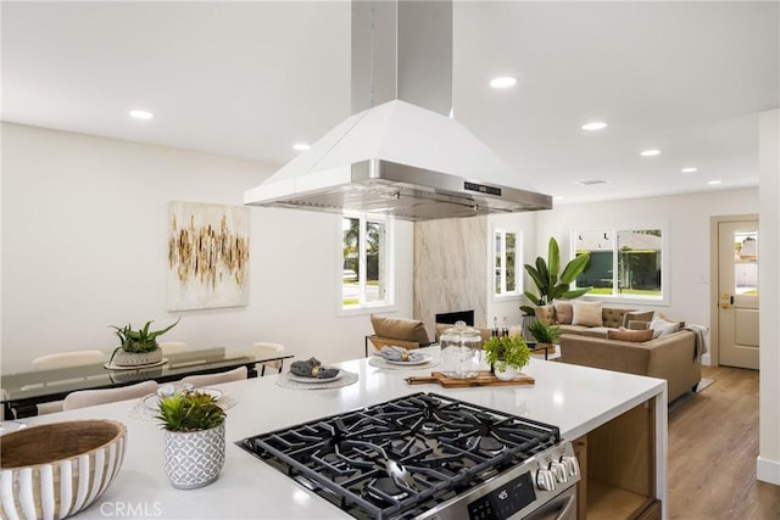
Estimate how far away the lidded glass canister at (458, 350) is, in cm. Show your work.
Edge pixels: (460, 321), (460, 379)
True span ≈ 27.4 cm
Apparent span = 379 - 321 = 58 px
Focal length ≈ 460 px
Depth = focal length * true span / apparent span = 460 * 27.4 / 58 = 217.3 cm
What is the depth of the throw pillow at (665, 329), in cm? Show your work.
Edge pixels: (653, 335), (680, 325)
True span ≈ 30.7 cm
Apparent span = sqrt((680 - 653)^2 + (335 - 325)^2) = 29 px
Depth = focal length * true span / apparent span = 460 * 30.7 / 29 = 487.0 cm
